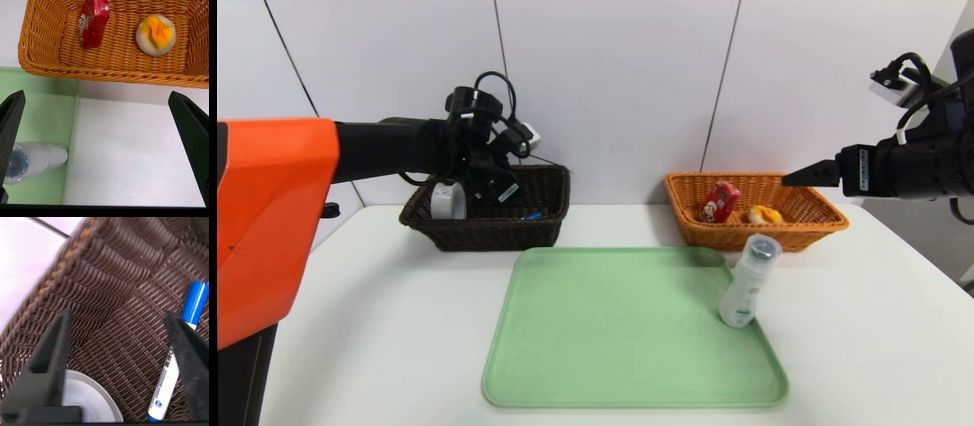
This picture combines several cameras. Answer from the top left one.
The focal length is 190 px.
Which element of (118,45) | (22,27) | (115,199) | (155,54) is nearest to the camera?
(22,27)

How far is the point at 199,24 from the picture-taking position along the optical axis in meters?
0.321

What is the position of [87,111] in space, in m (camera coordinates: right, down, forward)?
(-0.031, 0.012, 0.331)

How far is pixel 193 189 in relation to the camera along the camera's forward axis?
0.990 ft

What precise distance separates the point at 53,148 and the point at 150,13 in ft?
0.949

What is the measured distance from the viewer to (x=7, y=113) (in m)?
0.088

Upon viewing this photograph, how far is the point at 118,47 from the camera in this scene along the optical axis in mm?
342

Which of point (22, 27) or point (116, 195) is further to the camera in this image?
point (116, 195)

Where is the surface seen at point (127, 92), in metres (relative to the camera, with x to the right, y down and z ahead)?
(0.039, -0.020, 0.337)

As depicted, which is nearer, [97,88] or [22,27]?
[22,27]

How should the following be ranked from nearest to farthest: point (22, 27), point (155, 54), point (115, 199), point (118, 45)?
1. point (22, 27)
2. point (115, 199)
3. point (155, 54)
4. point (118, 45)

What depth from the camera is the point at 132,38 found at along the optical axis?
345 millimetres

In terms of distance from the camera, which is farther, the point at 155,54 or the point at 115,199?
the point at 155,54

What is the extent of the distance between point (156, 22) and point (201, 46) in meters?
0.076

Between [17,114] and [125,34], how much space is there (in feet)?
0.961

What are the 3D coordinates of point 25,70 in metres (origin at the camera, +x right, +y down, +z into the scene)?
(-0.113, -0.049, 0.258)

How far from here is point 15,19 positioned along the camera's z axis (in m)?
0.377

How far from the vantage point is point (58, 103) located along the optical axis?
0.333 m

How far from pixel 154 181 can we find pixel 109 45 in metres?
0.241

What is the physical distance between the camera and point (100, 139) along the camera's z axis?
320 mm

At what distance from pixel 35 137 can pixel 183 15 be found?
337 mm

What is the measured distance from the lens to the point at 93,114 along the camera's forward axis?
0.330 m

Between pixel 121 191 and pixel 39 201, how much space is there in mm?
135
